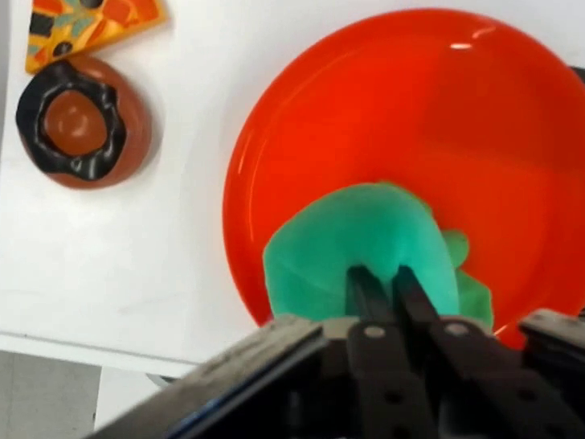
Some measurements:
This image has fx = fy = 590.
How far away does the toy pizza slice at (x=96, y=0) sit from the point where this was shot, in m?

around 0.257 meters

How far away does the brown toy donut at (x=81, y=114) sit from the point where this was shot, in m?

around 0.260 meters

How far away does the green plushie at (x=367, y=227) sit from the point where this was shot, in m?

around 0.167 meters

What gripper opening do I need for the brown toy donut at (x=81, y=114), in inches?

around 2.2 inches

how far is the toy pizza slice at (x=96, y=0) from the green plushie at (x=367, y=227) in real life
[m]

around 0.172 meters

